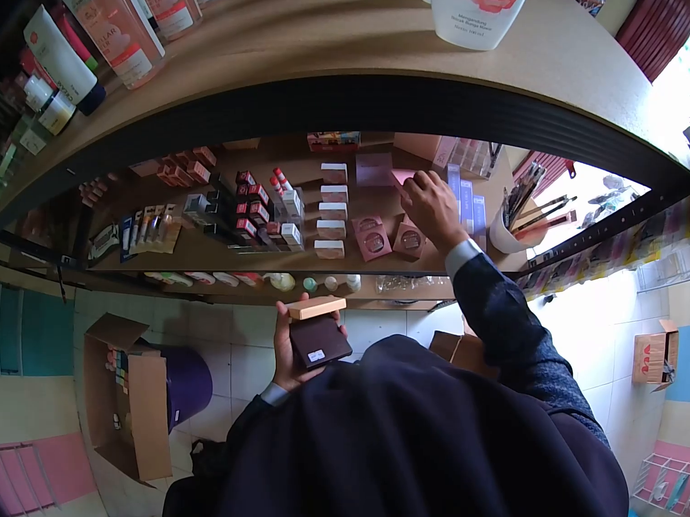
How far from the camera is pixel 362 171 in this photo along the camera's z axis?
546mm

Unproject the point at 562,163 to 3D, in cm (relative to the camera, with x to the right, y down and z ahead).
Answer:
(87.8, -40.7, 83.8)

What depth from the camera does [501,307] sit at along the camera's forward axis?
32.9 cm

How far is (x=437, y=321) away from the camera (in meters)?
1.237

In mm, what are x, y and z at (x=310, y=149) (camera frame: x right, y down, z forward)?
(-76, -236, 570)

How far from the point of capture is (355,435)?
20.2 cm

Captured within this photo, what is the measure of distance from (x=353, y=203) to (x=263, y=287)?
0.538 metres

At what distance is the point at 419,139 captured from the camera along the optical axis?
0.527 m

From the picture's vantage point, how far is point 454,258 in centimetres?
39.6

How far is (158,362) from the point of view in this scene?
2.568 feet

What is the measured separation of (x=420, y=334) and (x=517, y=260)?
0.866 metres

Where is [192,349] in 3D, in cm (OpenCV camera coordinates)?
(-87.7, 50.5, 136.3)

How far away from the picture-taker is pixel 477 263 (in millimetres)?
371

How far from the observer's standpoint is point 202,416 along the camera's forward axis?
1.234 m

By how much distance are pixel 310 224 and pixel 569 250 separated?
474mm

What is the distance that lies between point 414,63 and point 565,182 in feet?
3.819

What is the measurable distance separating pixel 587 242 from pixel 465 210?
25.6 cm
